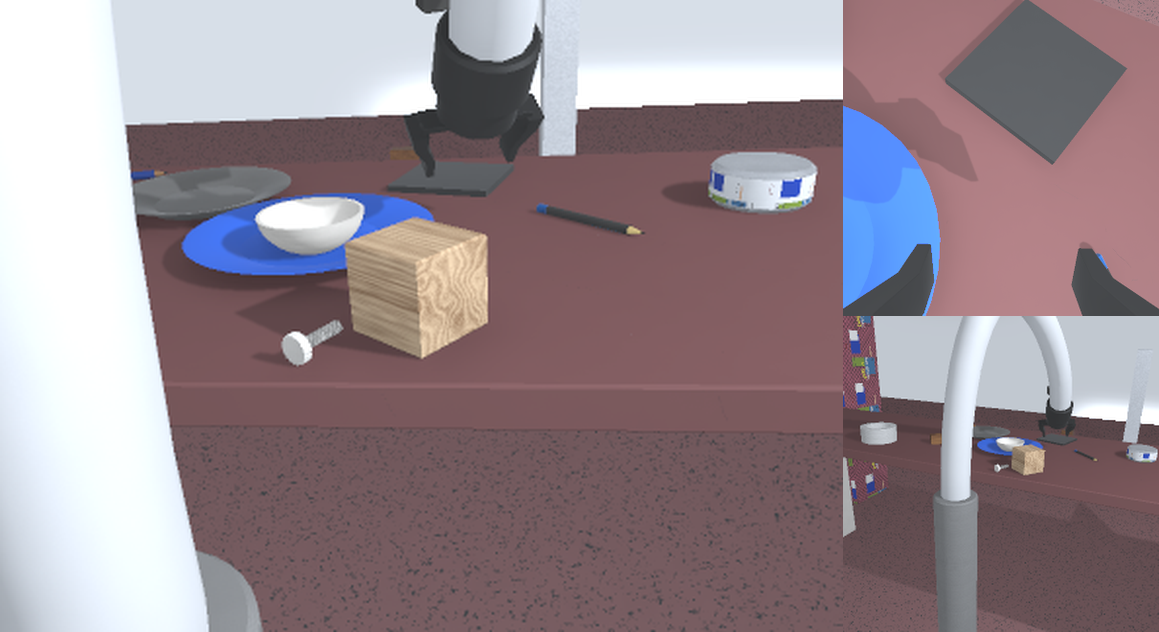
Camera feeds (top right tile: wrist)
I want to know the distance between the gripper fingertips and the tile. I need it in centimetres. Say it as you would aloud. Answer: Fifteen centimetres
